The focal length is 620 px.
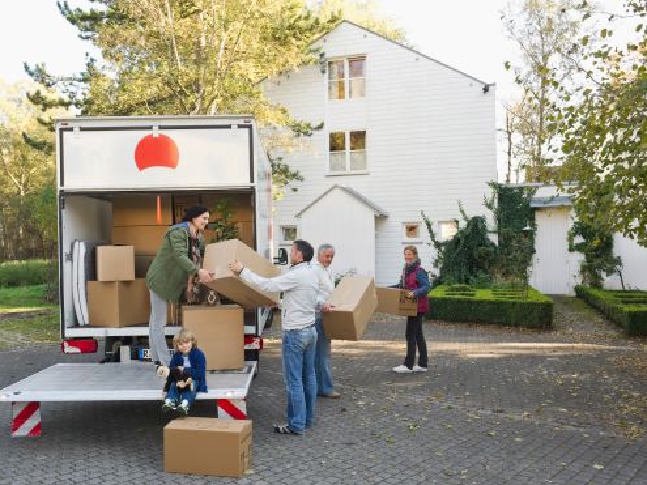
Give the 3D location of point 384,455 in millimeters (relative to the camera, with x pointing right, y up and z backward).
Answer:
(539, -1871, -5471)

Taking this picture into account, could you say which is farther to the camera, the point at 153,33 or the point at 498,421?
the point at 153,33

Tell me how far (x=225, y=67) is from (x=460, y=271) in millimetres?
9574

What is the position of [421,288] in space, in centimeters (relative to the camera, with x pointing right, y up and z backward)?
(134, -63, -856)

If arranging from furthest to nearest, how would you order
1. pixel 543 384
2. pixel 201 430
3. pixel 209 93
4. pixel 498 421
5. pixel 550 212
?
pixel 550 212, pixel 209 93, pixel 543 384, pixel 498 421, pixel 201 430

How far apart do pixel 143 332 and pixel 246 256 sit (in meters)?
1.68

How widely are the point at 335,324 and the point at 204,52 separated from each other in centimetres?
1318

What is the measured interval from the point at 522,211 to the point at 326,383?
48.5 ft

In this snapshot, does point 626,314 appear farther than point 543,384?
Yes

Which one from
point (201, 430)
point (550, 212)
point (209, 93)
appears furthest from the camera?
point (550, 212)

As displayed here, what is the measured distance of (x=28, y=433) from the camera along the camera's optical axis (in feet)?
19.1

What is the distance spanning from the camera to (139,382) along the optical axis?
6083 mm

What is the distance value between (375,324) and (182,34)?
9782mm

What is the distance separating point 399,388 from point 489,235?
1372 cm

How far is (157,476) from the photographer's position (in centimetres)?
491

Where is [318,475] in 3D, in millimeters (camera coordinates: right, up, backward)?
(-42, -1863, -4972)

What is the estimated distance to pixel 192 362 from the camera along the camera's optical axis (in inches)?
219

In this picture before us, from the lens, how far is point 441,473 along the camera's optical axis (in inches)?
198

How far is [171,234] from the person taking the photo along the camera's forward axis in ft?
20.9

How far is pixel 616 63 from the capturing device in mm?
7704

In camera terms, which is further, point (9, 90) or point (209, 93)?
point (9, 90)

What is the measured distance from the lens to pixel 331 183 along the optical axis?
22.9m

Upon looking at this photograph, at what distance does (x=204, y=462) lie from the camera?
16.1 feet
